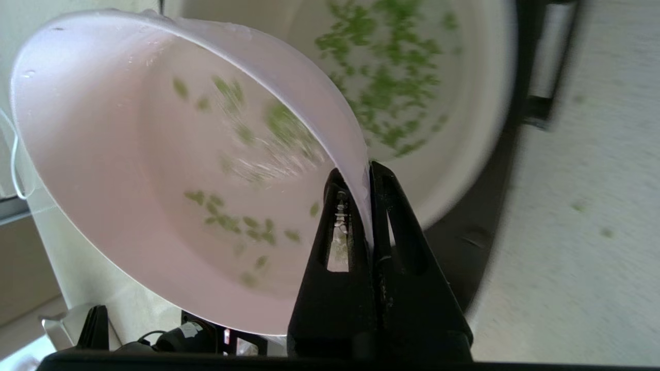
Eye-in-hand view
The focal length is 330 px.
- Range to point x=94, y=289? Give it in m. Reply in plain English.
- Point x=94, y=289 is at a depth of 0.961 m.
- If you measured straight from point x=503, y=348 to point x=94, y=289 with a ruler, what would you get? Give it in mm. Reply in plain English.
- In the real scene, point x=503, y=348 and point x=94, y=289 are separated by 1068 mm, point to point.
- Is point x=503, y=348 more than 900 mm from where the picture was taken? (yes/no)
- no
